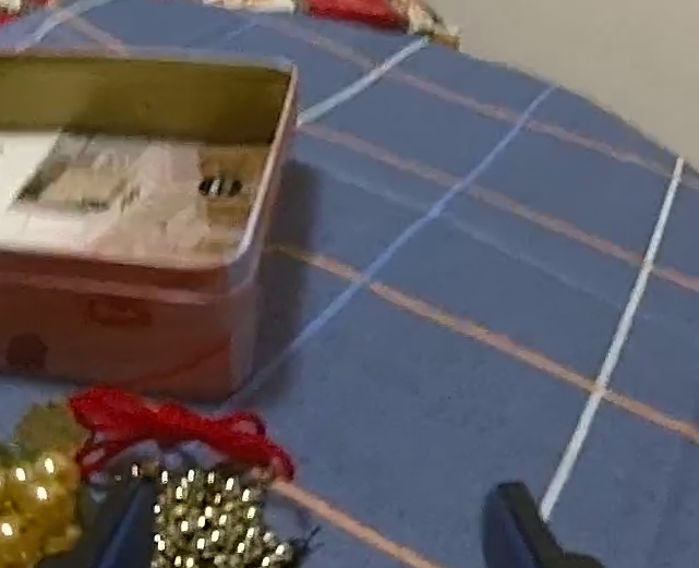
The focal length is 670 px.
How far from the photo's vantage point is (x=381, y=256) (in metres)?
0.26

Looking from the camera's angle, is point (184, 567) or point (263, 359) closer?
point (184, 567)

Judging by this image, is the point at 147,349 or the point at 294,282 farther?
the point at 294,282

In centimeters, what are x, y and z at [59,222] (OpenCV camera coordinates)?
(-11.5, -2.5, 24.8)

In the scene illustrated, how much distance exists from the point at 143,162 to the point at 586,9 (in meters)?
1.30

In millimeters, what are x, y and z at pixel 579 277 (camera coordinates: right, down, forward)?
(94, -3, 261)

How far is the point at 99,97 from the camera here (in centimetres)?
29.1

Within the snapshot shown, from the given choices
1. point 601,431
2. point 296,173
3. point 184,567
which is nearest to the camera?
point 184,567

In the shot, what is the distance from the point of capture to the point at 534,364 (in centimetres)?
21.9

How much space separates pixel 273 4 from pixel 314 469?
17.32 inches

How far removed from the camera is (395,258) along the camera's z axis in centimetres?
25.6

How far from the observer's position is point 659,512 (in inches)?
6.86

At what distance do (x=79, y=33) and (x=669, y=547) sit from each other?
40.3 centimetres

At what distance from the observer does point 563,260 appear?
26.9 centimetres

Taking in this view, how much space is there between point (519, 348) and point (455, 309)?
2.7 cm

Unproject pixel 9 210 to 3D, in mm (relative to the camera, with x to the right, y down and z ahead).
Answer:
(-140, -32, 250)

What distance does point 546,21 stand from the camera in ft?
4.55

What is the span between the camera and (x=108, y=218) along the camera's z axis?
0.25m

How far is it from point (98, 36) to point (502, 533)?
14.82 inches

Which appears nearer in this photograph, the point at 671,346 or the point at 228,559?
the point at 228,559

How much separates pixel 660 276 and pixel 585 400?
93mm

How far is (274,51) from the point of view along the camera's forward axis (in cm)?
39.0

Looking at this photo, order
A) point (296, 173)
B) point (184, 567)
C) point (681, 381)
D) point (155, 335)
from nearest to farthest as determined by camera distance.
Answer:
point (184, 567), point (155, 335), point (681, 381), point (296, 173)
